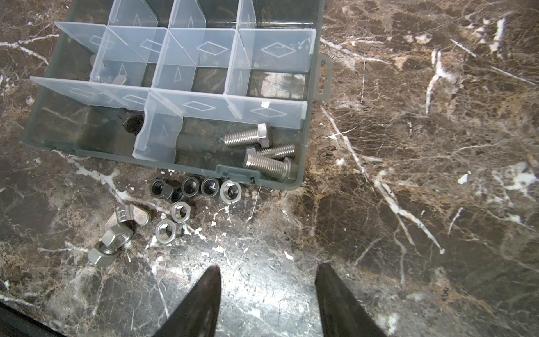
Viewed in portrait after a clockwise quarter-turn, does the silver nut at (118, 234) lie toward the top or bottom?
Top.
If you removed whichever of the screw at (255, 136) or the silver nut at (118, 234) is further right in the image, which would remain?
The silver nut.
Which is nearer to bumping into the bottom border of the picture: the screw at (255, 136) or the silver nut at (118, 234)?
The silver nut.
